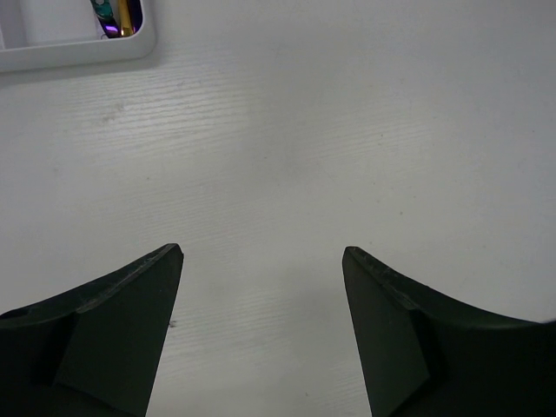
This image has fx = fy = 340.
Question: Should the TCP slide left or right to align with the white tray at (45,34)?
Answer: In the photo, the white tray is found to the left of the gripper.

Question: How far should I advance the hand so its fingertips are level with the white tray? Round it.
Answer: In the pointing direction, the distance still to close between the jaws and the white tray is 0.20m.

